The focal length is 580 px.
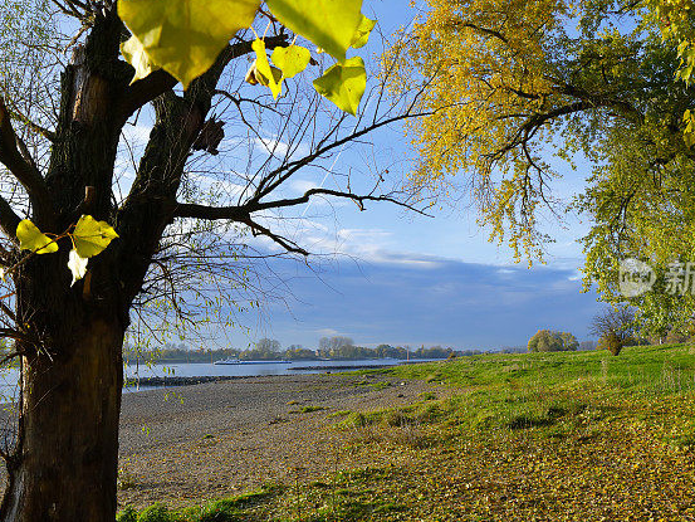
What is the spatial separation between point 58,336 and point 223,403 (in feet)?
75.6

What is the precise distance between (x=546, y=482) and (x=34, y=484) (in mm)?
5410

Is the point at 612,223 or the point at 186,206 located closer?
the point at 186,206

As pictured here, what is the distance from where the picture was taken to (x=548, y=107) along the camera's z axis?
35.5 feet

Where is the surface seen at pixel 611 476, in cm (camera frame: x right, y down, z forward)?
(325, 265, 676)

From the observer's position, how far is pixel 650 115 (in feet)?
32.9

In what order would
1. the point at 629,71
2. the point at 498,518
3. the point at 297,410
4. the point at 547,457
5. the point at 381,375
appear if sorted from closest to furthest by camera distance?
the point at 498,518
the point at 547,457
the point at 629,71
the point at 297,410
the point at 381,375

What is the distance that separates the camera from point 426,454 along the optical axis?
8827mm

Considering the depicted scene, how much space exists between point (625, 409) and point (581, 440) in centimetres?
192

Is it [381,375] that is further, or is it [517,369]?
[381,375]

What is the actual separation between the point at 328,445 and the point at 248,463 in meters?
1.50

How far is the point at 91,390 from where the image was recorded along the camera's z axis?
425cm

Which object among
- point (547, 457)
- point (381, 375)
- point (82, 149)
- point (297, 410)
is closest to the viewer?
point (82, 149)

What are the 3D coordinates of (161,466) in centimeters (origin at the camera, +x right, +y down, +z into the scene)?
(-342, 381, 1088)

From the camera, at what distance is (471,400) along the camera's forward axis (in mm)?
13136

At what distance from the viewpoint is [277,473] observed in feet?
28.4

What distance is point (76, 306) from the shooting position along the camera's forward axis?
166 inches

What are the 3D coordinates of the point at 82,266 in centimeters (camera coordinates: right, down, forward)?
(-45, 1, 103)

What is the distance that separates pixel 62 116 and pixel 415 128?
7.43m

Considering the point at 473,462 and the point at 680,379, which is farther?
the point at 680,379

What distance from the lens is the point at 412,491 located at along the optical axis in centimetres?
676

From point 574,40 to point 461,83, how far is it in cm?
271

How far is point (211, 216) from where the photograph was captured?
16.1ft
